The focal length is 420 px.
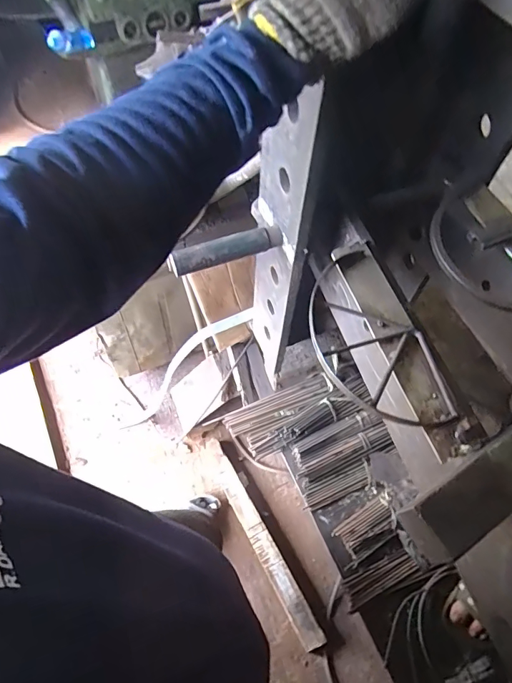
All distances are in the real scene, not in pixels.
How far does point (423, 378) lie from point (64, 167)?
382mm

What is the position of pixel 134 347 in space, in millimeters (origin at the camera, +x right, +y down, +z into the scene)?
(-378, 21, 1311)

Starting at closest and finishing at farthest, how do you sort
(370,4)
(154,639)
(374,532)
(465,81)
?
(370,4) → (154,639) → (465,81) → (374,532)

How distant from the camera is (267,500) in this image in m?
1.307

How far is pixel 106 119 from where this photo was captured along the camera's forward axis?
282 millimetres

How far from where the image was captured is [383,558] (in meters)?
0.870

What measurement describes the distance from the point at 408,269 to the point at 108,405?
107.3 cm

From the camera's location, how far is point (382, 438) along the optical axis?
99.2cm

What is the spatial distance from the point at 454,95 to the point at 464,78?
2.0cm

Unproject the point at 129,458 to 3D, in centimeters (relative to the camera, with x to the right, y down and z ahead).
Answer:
(-41.8, 38.7, 138.6)

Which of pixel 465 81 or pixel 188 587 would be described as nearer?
pixel 188 587

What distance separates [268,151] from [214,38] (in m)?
0.232

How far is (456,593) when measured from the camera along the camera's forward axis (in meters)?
0.832

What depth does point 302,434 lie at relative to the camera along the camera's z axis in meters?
0.961

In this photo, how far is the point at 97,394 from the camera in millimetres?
1454

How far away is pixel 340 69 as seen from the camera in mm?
365

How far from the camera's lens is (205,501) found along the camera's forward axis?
1281mm

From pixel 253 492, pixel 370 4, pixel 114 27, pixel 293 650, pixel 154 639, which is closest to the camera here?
pixel 370 4

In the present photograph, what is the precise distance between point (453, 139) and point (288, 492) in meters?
1.056

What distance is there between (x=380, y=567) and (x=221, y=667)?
19.89 inches

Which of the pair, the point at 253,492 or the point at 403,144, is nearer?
the point at 403,144

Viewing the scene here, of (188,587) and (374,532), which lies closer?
(188,587)

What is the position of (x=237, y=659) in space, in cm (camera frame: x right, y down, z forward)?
(-2.1, 35.9, 46.9)
